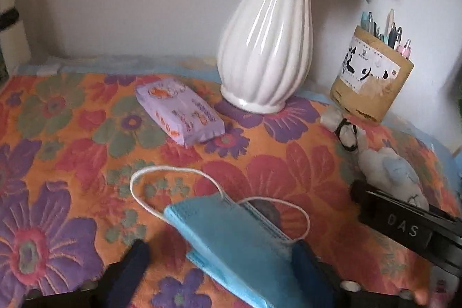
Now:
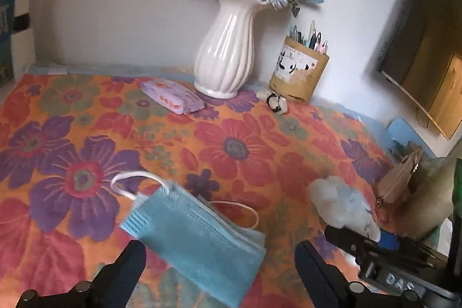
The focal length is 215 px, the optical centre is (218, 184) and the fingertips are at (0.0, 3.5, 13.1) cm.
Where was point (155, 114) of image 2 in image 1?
[142, 145]
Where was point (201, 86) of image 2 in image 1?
[229, 93]
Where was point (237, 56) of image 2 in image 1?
[284, 46]
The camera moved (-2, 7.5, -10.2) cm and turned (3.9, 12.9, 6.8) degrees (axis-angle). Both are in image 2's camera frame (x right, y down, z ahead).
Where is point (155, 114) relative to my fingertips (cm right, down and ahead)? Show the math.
Match in image 1: (142, 145)
Lens distortion: small
Corrected for the turn = (142, 145) rotated by (-3.9, -12.9, -6.8) degrees = (79, 170)
Parallax in x = 79 − 155 = -76 px
Pixels from centre = 79 − 218 = -139 px
Depth = (focal length × move right − pixels from centre × move ahead) / parallax = (215 × (-2) − (-139) × (-10.2)) / (-76) = (-430 − 1417.8) / (-76) = -1847.8 / (-76) = 24.3 cm
Right of the camera ≈ -7.6 cm
Down from the camera ≈ -8.5 cm
Offset = (right, down, depth) − fingertips = (-7.6, -8.5, 24.3) − (0.0, 3.5, 13.1) = (-7.6, -12.0, 11.2) cm
If I closed now, would that point be between the fingertips? no
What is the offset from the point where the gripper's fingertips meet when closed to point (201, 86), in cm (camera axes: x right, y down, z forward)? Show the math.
Match in image 1: (229, 93)
Lens distortion: small
Corrected for the turn = (229, 93) rotated by (-3.9, -12.9, -6.8) degrees = (171, 110)
Parallax in x = 171 − 201 = -30 px
Pixels from centre = 171 − 218 = -47 px
Depth = (focal length × move right − pixels from centre × move ahead) / parallax = (215 × (-2) − (-47) × (-10.2)) / (-30) = (-430 − 479.4) / (-30) = -909.4 / (-30) = 30.3 cm
Right of the camera ≈ -2.5 cm
Down from the camera ≈ -14.9 cm
Offset = (right, down, depth) − fingertips = (-2.5, -14.9, 30.3) − (0.0, 3.5, 13.1) = (-2.5, -18.4, 17.2) cm
If I closed now, would that point be between the fingertips? no
